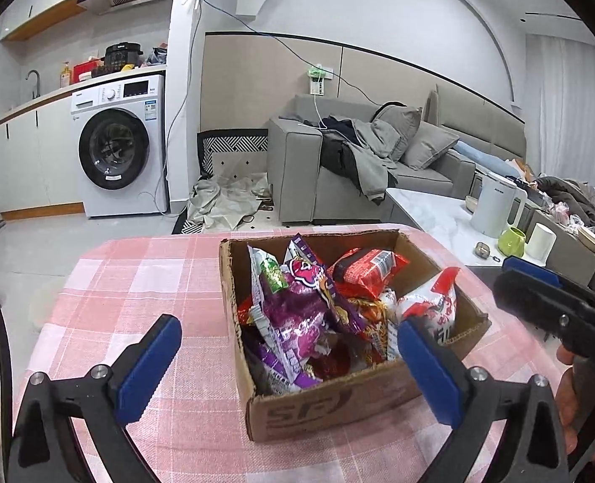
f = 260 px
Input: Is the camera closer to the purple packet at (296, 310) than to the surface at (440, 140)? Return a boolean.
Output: True
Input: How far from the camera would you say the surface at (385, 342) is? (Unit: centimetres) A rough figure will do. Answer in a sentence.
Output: The surface at (385, 342) is at a depth of 25 cm.
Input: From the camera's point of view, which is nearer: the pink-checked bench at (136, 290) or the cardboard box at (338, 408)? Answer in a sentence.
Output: Of the pink-checked bench at (136, 290) and the cardboard box at (338, 408), nearest the camera position is the cardboard box.
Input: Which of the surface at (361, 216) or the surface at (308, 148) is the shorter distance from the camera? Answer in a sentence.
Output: Weighing the surface at (361, 216) against the surface at (308, 148) for camera distance, the nearer is the surface at (308, 148).
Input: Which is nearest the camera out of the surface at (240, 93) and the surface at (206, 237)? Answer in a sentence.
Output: Measured from the camera, the closer of the surface at (240, 93) and the surface at (206, 237) is the surface at (206, 237).
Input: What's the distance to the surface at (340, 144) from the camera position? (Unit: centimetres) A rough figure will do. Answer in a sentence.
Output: The camera is separated from the surface at (340, 144) by 167 cm.
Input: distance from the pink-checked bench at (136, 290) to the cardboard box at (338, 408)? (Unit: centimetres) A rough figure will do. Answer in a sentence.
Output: The Euclidean distance from the pink-checked bench at (136, 290) to the cardboard box at (338, 408) measures 39 cm.
